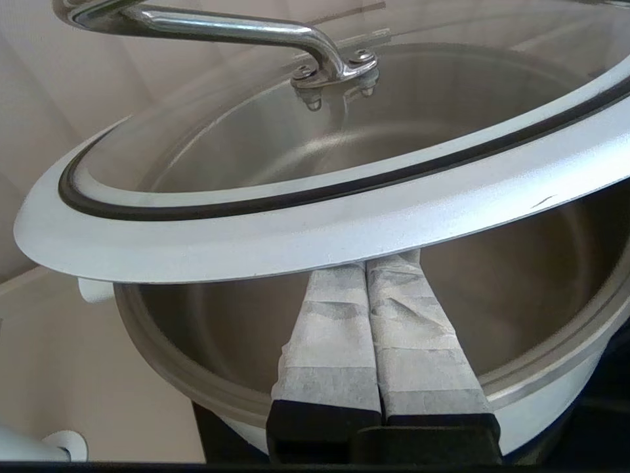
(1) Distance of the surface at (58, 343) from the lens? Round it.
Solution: 40 centimeters
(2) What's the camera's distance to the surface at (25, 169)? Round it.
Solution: 41 centimeters
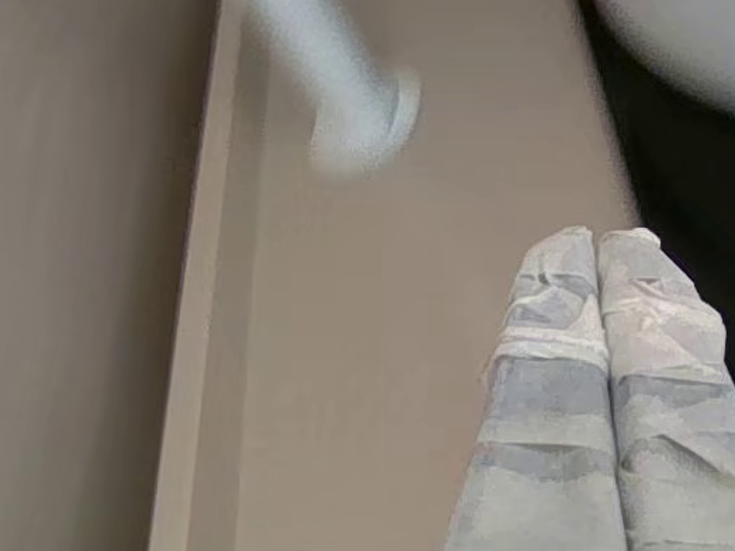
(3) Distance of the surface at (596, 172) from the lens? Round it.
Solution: 38 centimeters
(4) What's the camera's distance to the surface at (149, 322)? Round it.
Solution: 44 centimeters
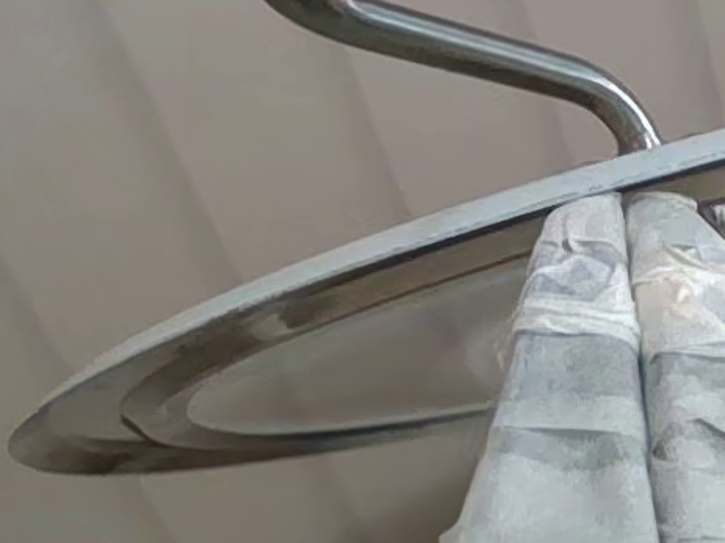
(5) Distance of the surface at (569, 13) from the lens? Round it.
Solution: 42 centimeters
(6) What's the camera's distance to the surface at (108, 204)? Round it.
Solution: 43 centimeters
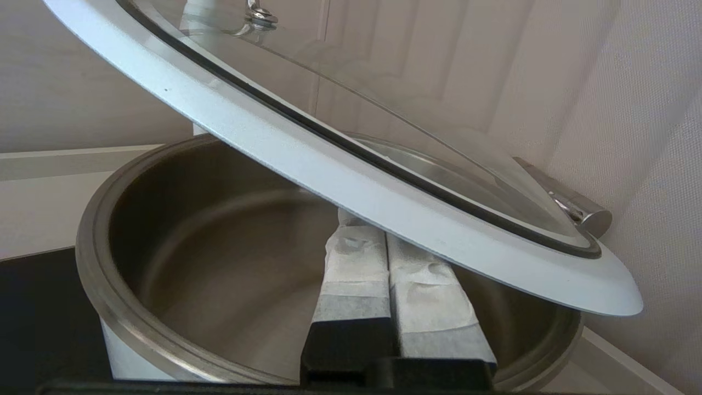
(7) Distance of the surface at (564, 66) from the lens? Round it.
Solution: 34 centimeters
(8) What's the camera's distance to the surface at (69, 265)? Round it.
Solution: 31 centimeters
